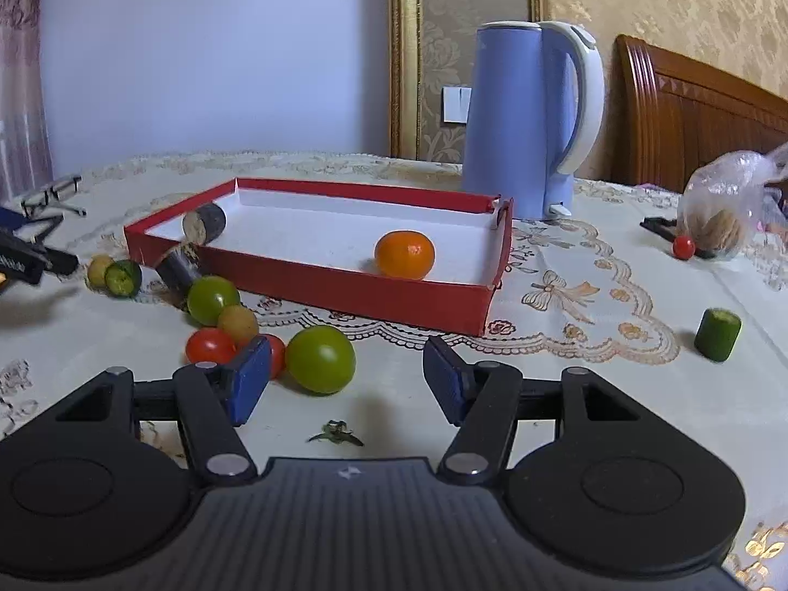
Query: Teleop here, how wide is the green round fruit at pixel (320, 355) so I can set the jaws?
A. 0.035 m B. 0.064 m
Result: A
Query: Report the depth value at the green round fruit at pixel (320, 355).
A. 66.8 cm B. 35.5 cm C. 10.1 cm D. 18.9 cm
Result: D
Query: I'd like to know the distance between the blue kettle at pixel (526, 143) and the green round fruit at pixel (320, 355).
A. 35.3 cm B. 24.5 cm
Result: A
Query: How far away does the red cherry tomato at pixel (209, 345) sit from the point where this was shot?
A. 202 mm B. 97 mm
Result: A
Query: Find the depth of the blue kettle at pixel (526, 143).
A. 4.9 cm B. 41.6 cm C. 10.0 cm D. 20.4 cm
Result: B
